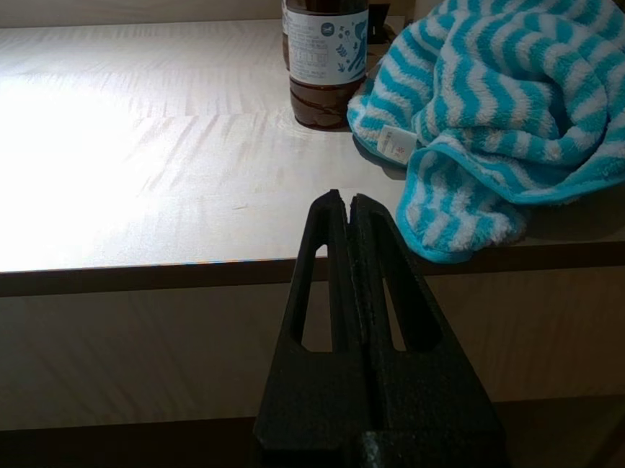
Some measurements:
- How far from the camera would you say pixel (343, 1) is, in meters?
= 0.341
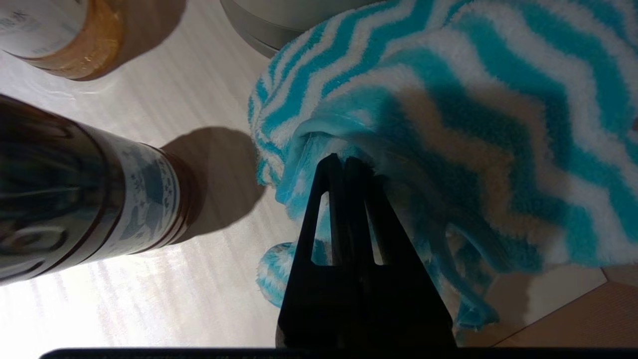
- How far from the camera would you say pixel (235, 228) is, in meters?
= 0.230
